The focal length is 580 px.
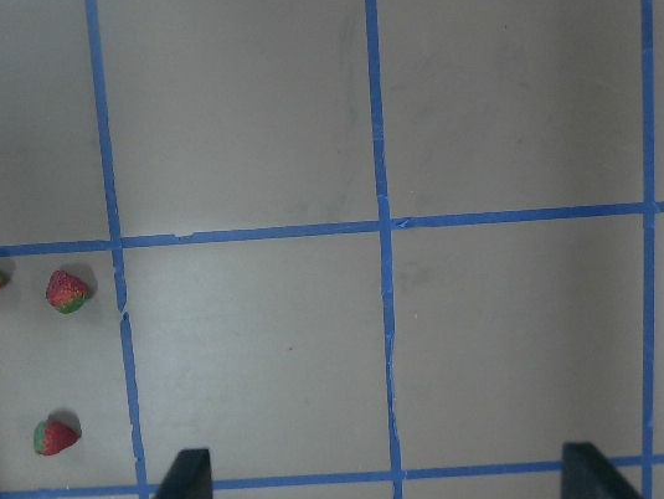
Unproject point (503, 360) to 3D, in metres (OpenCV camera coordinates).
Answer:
(0.158, 0.102, 0.528)

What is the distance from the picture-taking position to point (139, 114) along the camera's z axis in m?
0.510

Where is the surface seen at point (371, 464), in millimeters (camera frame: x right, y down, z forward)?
(38, 204, 543)

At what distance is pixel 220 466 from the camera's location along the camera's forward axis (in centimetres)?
54.7

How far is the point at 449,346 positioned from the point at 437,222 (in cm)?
11.5

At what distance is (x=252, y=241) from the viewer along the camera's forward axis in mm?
521

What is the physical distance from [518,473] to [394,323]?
0.187m

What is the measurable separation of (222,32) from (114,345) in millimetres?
298

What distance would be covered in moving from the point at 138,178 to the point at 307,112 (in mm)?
162

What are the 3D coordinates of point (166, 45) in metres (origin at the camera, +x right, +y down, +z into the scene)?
(-0.143, -0.177, 0.503)

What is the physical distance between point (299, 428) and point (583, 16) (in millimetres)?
445

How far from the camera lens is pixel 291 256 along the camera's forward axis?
522mm

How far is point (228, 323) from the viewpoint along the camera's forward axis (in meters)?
0.531

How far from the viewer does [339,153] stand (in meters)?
0.510

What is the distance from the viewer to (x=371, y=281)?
523 mm

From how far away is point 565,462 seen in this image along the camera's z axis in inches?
5.63

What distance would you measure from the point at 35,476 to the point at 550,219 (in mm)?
539

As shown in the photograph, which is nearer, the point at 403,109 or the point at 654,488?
the point at 403,109

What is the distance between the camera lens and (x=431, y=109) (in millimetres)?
504

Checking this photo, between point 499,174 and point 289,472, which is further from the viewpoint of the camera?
point 289,472
